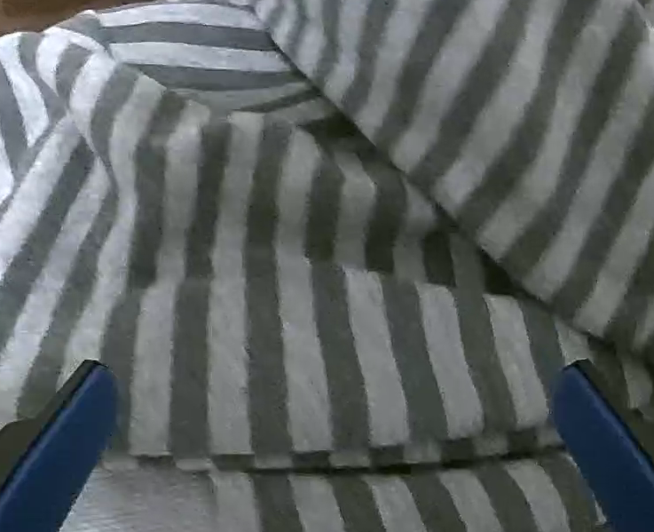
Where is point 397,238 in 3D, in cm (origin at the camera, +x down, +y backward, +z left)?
(-0.8, -16.4, -2.1)

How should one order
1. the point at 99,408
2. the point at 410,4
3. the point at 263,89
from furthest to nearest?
the point at 263,89 > the point at 410,4 > the point at 99,408

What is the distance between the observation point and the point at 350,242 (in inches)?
6.34

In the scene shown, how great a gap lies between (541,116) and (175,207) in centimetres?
10.9

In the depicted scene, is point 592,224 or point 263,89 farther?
point 263,89

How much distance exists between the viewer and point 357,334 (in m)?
0.143

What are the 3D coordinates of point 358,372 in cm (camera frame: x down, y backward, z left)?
(2.7, -13.7, -0.8)

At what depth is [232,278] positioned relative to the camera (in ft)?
0.494

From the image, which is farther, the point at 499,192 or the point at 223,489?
the point at 499,192

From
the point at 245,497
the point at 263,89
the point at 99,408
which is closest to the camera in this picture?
the point at 99,408

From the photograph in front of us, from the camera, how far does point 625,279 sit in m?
0.141

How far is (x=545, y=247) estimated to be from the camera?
149 millimetres

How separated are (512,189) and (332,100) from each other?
7.2 centimetres

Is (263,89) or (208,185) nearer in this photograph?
(208,185)

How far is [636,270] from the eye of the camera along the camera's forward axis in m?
0.139

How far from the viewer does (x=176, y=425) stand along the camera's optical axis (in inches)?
4.98

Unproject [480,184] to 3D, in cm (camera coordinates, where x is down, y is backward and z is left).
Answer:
(-2.3, -15.3, -4.5)

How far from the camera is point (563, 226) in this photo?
0.145 metres

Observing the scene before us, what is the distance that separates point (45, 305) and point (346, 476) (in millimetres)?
92

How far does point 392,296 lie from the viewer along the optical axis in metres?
0.152

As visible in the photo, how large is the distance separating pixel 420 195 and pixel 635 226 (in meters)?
0.066

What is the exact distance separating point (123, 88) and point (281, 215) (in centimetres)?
6.6
